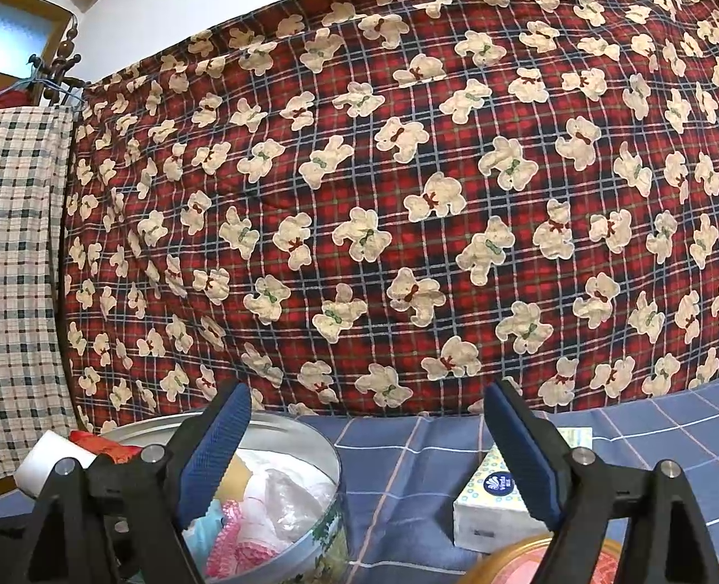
At what distance from the camera does the tin at (301, 569) appear?
=> about 141mm
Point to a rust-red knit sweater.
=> I can't see the rust-red knit sweater here.
